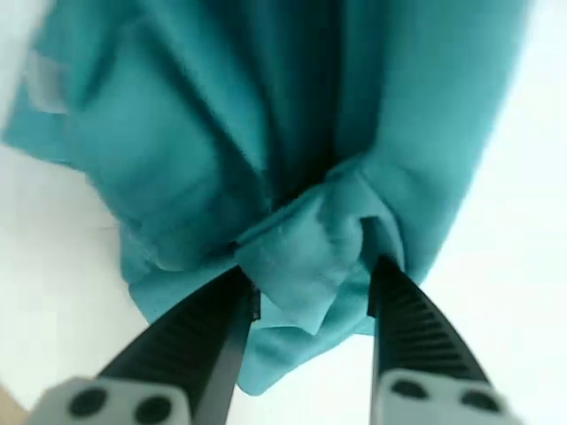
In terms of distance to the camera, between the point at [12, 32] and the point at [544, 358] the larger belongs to the point at [544, 358].
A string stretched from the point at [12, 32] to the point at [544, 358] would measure 235 mm.
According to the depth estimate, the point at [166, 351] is 88 mm from the camera.
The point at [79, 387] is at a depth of 74 mm.
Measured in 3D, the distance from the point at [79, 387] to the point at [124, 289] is 87 mm.
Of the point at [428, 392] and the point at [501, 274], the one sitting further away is the point at [501, 274].
